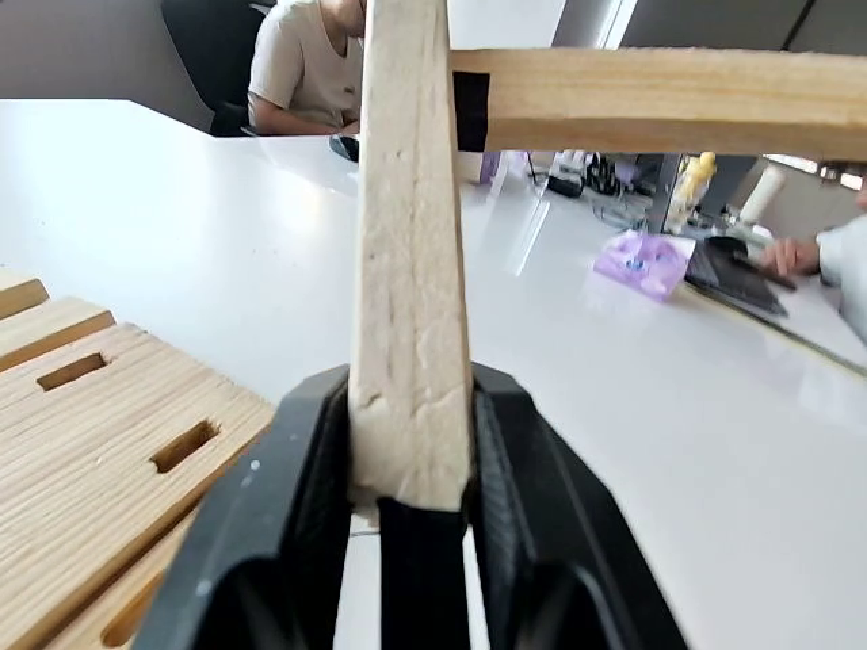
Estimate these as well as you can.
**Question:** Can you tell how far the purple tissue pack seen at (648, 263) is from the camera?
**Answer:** 62 cm

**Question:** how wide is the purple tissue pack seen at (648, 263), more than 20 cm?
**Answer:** nope

